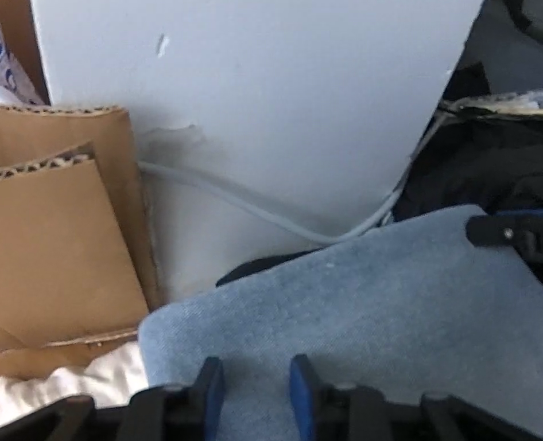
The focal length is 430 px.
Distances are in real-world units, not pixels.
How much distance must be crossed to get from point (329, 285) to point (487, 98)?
1.153ft

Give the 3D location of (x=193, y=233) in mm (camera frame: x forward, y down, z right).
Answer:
(252, 8, -47)

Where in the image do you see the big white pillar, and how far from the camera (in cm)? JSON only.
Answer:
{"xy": [257, 38], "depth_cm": 16.7}

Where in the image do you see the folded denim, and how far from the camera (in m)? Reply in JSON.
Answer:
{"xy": [399, 301], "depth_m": 0.165}

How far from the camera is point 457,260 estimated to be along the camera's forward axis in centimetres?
18.6

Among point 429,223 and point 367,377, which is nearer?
point 367,377

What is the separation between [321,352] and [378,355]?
0.023 metres

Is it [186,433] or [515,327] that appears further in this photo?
[515,327]

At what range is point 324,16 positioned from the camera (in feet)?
0.552

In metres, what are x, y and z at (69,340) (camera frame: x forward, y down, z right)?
(0.271, 0.085, -0.147)

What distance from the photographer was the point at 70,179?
0.131 m

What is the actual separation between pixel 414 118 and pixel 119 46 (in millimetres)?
177

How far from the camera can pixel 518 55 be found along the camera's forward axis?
392 mm

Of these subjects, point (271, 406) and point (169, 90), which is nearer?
point (271, 406)

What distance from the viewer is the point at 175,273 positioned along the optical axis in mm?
274

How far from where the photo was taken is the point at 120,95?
0.538 ft

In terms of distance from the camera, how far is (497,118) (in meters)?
0.379

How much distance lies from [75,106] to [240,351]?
119mm

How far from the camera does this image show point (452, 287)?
17.6 centimetres
